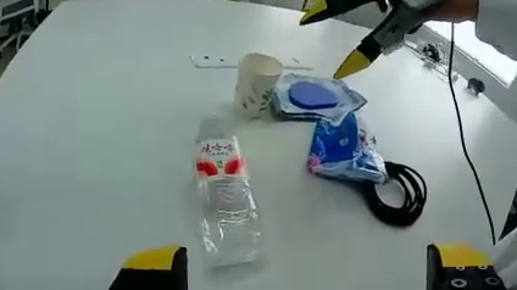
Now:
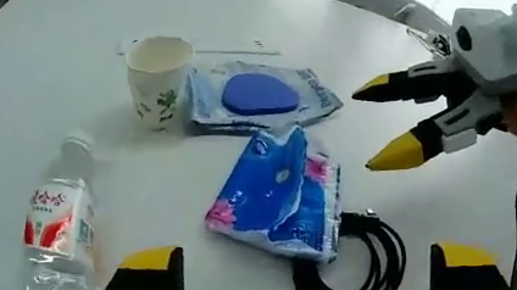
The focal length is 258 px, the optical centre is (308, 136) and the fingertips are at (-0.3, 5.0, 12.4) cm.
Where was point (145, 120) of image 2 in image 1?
[248, 110]
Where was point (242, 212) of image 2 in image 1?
[326, 160]
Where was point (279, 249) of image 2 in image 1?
[357, 173]
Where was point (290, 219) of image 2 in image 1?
[360, 158]
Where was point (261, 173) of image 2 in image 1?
[330, 141]
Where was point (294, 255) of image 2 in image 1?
[365, 177]
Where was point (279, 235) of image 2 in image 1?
[357, 165]
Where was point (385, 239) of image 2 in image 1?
[410, 177]
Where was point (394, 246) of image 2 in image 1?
[416, 181]
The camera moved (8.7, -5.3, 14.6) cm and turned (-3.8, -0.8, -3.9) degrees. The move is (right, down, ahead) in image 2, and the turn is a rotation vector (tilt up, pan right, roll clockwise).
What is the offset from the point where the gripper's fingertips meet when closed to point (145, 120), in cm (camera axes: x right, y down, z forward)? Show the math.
Same point in image 1: (248, 110)
Lens distortion: too large to triangulate
Depth ≈ 22.7 cm
Right of the camera ≈ -16.7 cm
Down from the camera ≈ -1.7 cm
From the fingertips = (right, down, depth) − fingertips = (-16.7, -1.7, 22.7) − (-0.3, 5.0, 12.4) = (-16.4, -6.7, 10.3) cm
Between the fingers? no
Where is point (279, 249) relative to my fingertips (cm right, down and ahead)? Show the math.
Same point in image 1: (357, 173)
Lens distortion: too large to triangulate
Depth ≈ 17.9 cm
Right of the camera ≈ -2.2 cm
Down from the camera ≈ 8.4 cm
From the fingertips = (right, down, depth) − fingertips = (-2.2, 8.4, 17.9) − (-0.3, 5.0, 12.4) = (-1.9, 3.4, 5.5) cm
Between the fingers? no
